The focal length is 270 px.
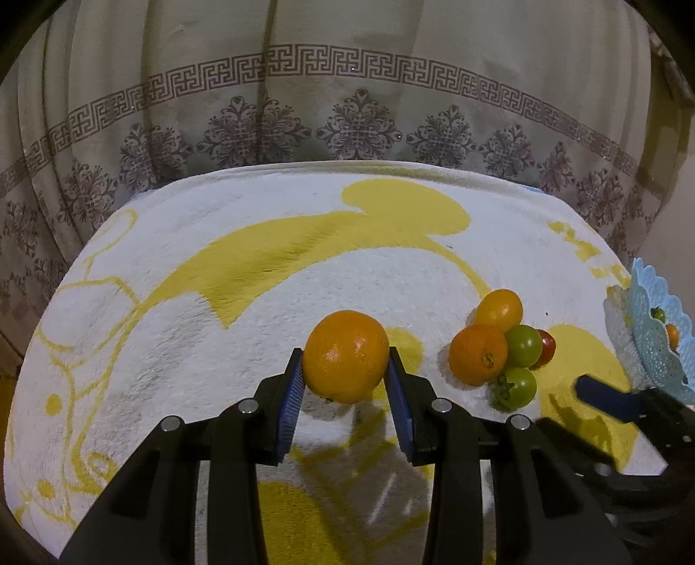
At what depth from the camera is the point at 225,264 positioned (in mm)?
197

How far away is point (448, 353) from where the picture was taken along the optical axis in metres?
0.153

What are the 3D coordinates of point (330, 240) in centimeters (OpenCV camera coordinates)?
(-1.2, -4.1, 23.4)

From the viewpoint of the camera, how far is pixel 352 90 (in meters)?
0.325

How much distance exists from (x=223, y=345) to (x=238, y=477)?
4.66 inches

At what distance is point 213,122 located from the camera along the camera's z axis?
0.321 meters

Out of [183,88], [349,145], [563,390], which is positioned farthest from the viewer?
[349,145]

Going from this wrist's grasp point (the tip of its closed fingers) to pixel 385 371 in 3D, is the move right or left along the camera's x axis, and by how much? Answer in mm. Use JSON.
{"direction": "right", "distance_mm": 18}

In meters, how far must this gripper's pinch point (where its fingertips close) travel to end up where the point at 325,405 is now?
0.035

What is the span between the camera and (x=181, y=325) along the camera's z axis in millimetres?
157

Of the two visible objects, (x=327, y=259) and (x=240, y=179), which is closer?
(x=327, y=259)

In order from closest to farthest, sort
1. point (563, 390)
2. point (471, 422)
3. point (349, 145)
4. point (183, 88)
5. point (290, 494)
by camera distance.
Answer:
1. point (471, 422)
2. point (290, 494)
3. point (563, 390)
4. point (183, 88)
5. point (349, 145)

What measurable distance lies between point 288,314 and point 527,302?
205 mm

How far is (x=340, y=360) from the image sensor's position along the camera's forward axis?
100 millimetres

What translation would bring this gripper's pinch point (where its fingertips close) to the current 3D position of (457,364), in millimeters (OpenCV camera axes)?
(67, 12, 14)

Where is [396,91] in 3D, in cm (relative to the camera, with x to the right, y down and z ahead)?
(8.1, -30.3, 33.0)

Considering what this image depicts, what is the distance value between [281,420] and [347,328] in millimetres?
45

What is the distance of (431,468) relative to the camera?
0.379 feet

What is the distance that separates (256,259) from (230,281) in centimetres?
2.9

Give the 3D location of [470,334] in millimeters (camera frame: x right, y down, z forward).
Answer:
(74, 29, 144)

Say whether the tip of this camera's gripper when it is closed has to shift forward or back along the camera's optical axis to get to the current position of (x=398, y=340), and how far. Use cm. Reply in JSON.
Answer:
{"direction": "forward", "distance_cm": 4.3}

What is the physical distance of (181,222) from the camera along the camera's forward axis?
0.237 m

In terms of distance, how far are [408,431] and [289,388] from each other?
0.146 ft

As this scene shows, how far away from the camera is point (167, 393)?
0.126m

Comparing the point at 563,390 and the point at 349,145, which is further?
the point at 349,145

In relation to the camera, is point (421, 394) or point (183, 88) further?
point (183, 88)

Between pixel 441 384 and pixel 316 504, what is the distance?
0.338 feet
